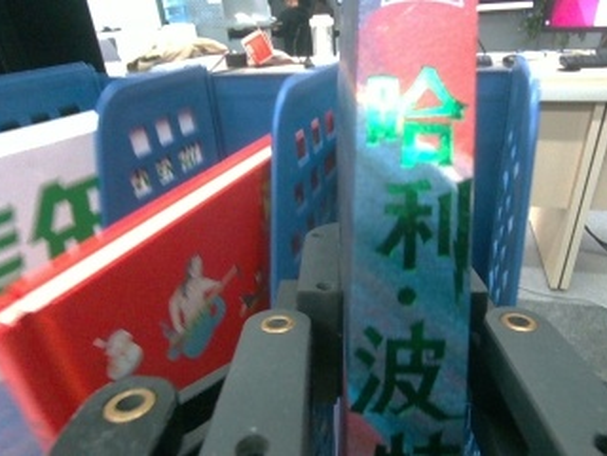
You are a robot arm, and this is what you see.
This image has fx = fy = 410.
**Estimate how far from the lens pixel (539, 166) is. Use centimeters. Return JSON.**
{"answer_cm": 125.4}

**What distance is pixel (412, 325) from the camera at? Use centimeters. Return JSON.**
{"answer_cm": 6.4}

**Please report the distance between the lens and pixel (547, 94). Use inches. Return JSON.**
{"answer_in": 44.8}

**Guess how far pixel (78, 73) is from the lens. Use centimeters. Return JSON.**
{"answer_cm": 25.7}

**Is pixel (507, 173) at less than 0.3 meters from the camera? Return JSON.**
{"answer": true}

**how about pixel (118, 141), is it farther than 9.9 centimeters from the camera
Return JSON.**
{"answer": true}

